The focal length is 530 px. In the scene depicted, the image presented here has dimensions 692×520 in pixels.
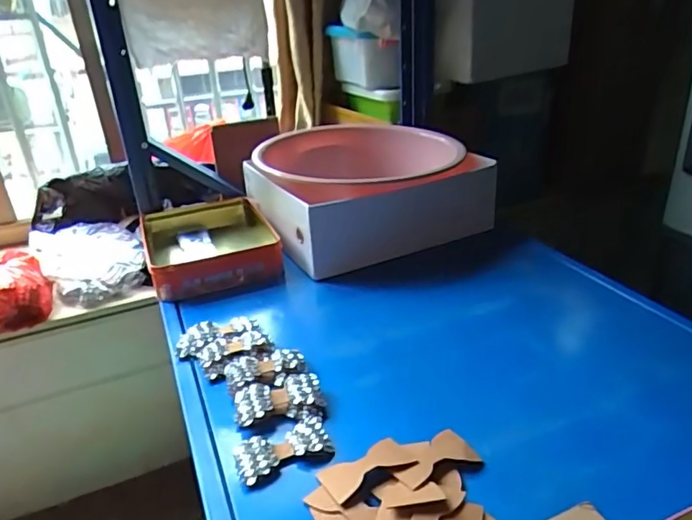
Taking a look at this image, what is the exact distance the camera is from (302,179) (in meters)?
0.83

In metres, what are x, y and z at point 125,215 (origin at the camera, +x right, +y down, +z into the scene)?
(-0.572, -0.115, 1.389)

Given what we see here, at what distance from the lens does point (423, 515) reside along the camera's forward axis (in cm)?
43.0

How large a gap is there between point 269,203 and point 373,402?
0.46 metres

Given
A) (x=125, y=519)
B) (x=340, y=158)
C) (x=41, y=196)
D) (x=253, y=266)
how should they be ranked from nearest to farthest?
(x=253, y=266), (x=340, y=158), (x=125, y=519), (x=41, y=196)

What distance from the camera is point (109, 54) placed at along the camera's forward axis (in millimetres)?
926

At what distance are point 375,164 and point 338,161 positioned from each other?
0.08 metres

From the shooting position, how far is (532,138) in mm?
1344

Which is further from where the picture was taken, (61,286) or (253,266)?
(61,286)

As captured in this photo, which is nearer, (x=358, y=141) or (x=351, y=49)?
(x=358, y=141)

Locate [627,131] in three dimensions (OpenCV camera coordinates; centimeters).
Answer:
(70.1, -32.1, 132.9)

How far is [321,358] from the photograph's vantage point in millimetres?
663

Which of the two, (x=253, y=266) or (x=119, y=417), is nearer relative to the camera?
(x=253, y=266)

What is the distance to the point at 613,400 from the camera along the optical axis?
563 mm

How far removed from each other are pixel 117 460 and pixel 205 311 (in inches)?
28.65

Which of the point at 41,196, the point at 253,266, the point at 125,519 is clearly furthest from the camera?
the point at 41,196

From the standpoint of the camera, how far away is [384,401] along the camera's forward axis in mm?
584

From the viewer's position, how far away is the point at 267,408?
557 mm

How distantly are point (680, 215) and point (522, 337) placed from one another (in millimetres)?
857

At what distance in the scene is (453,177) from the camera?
0.88 m

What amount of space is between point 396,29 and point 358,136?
307 millimetres

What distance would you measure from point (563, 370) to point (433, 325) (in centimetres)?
16.7

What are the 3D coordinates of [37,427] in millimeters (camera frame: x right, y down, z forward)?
(-698, 380, 1209)
